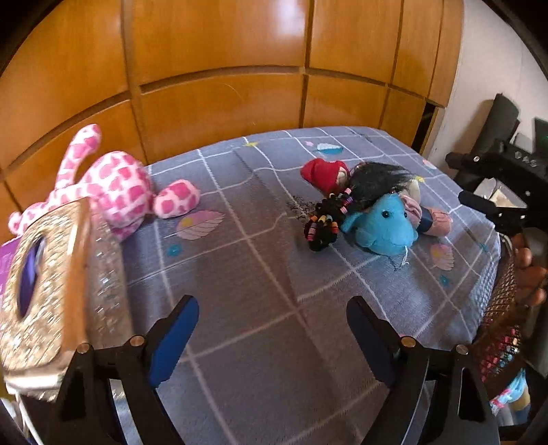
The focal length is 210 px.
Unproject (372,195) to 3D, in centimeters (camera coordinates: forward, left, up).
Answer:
(23.5, -12.3, 5.3)

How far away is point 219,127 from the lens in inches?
16.34

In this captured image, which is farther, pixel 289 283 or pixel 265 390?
pixel 289 283

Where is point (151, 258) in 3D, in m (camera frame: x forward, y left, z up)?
(0.222, 0.144, -0.024)

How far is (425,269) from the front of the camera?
0.225 m

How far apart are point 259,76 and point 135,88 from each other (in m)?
0.266

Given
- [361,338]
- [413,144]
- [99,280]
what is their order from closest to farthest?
[361,338] < [99,280] < [413,144]

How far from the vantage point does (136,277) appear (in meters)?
0.203

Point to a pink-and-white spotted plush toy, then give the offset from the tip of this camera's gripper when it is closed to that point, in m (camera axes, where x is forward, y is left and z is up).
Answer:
(118, 190), offset (0.039, 0.158, 0.084)

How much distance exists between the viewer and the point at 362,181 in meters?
0.241

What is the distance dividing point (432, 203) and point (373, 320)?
384mm

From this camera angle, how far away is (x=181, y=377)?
141 millimetres

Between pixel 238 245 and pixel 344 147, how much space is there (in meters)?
0.356

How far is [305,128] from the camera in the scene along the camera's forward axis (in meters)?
0.499

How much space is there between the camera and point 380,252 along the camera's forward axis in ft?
0.730

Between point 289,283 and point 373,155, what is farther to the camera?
point 373,155

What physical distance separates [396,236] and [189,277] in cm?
22.9

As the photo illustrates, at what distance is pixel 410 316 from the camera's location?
18.4cm
